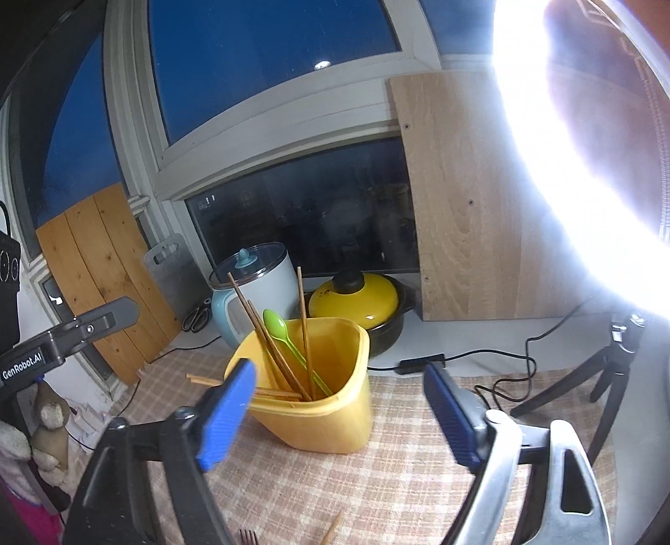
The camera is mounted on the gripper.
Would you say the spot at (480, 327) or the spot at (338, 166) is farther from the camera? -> spot at (338, 166)
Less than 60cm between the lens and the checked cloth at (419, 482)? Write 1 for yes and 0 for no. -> 1
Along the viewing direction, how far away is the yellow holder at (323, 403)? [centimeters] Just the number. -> 19.5
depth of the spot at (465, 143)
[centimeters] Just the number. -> 28.9
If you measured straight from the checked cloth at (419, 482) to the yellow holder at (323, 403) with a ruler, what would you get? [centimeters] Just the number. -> 16.4
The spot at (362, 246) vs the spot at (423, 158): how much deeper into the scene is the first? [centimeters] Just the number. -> 23.3
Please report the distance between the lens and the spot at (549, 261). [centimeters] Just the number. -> 31.4
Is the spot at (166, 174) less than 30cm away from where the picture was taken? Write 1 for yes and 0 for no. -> 0
